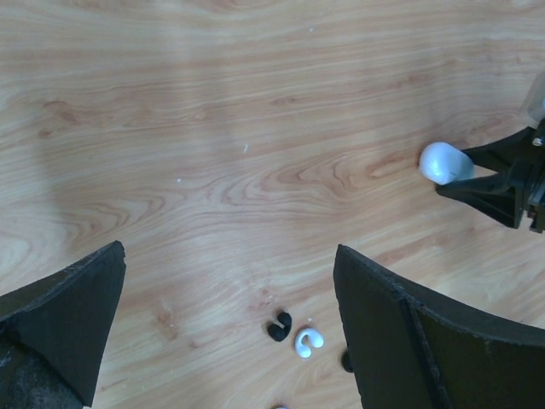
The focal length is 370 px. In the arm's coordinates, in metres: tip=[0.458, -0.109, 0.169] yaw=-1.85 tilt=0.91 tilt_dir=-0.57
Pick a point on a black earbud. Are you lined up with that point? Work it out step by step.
Black earbud: pixel (278, 332)
Where the gripper would land if lowered straight down: (160, 224)
Error right in the picture ~ 0.105 m
Error up in the picture ~ -0.099 m
Picture right, in the arm's axes = (cos(yaw), sin(yaw)) = (cos(-1.85), sin(-1.85)) = (-0.276, -0.961)
Picture up, in the arm's axes = (-sin(yaw), cos(yaw)) = (0.961, -0.276)
Move = error right * picture right + error up * picture up = 0.105 * (-0.276, -0.961) + (-0.099) * (0.961, -0.276) = (-0.124, -0.074) m
Goal = tip + move = (0.458, -0.109) + (-0.124, -0.074) = (0.334, -0.183) m
Length of the move = sqrt((-0.124)**2 + (-0.074)**2) = 0.144 m
Lined up (within 0.02 m)? 0.144 >= 0.02, so no
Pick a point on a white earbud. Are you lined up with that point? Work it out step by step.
White earbud: pixel (310, 333)
Where the gripper would land if lowered straight down: (160, 224)
Error right in the picture ~ 0.142 m
Error up in the picture ~ -0.105 m
Picture right, in the arm's axes = (cos(yaw), sin(yaw)) = (cos(-1.85), sin(-1.85)) = (-0.276, -0.961)
Picture up, in the arm's axes = (-sin(yaw), cos(yaw)) = (0.961, -0.276)
Move = error right * picture right + error up * picture up = 0.142 * (-0.276, -0.961) + (-0.105) * (0.961, -0.276) = (-0.140, -0.107) m
Goal = tip + move = (0.458, -0.109) + (-0.140, -0.107) = (0.318, -0.216) m
Length of the move = sqrt((-0.140)**2 + (-0.107)**2) = 0.176 m
Lined up (within 0.02 m)? 0.176 >= 0.02, so no
